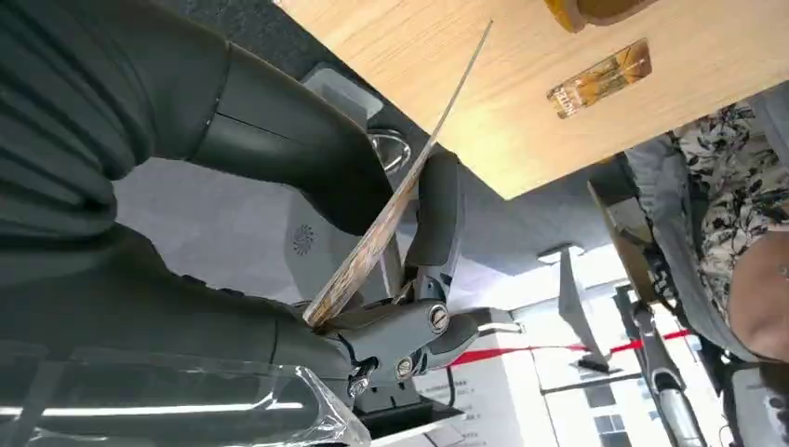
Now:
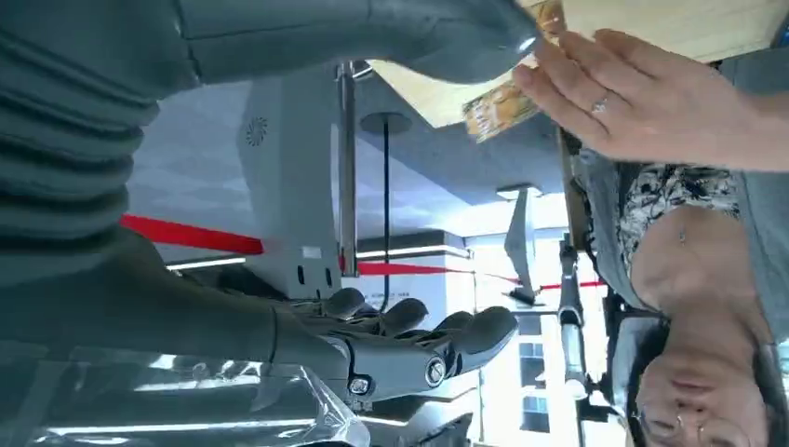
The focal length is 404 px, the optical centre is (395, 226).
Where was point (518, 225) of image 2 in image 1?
[568, 287]
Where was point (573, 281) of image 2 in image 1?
[657, 339]
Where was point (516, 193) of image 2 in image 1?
[558, 255]
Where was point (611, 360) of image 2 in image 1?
[737, 427]
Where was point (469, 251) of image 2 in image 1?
[519, 325]
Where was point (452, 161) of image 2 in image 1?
[487, 235]
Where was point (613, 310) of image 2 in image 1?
[716, 366]
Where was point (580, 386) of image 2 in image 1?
out of view
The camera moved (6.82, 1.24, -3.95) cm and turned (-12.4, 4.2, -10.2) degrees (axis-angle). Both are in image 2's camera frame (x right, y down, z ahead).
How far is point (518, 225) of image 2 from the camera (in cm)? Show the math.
Match in image 1: (568, 287)
Lens distortion: small
With the camera's turn undone = (568, 287) rotated by (12.4, -4.2, 10.2) degrees = (526, 225)
Disparity in x = 526 − 518 = 8 px, too small to triangulate
Depth by eye ≈ 353.2 cm
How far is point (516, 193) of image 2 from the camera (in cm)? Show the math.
Match in image 1: (558, 255)
Lens distortion: small
With the camera's turn undone = (558, 255) rotated by (12.4, -4.2, 10.2) degrees = (525, 193)
Disparity in x = 525 − 516 = 9 px, too small to triangulate
Depth by eye ≈ 375.5 cm
